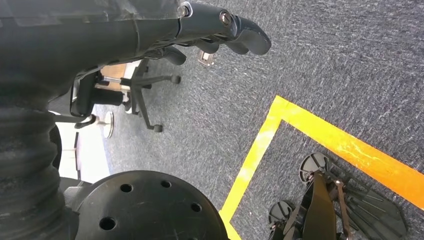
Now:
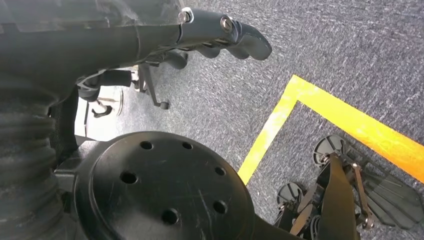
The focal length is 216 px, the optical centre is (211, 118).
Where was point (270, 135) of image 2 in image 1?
[258, 154]
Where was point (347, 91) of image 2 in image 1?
[326, 110]
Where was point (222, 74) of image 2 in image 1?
[210, 95]
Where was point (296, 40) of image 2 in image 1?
[276, 63]
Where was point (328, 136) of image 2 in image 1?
[312, 154]
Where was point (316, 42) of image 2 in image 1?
[295, 64]
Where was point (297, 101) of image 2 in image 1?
[282, 120]
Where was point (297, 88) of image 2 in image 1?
[281, 108]
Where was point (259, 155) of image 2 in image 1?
[249, 174]
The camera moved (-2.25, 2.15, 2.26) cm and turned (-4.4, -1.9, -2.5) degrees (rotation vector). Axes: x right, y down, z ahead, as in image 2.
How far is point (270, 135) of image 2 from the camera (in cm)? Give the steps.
Same point in image 1: (258, 154)
Lens distortion: small
Without the rotation = (258, 154) rotated by (4.4, 1.9, 2.5) degrees = (264, 140)
Disparity in x = 264 - 270 = -6 px, too small to triangulate
Depth: about 96.2 cm
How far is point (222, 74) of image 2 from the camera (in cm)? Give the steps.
Same point in image 1: (210, 95)
Lens distortion: small
Without the rotation = (210, 95) rotated by (4.4, 1.9, 2.5) degrees = (219, 78)
Disparity in y = 78 - 74 = 4 px, too small to triangulate
Depth: about 126.6 cm
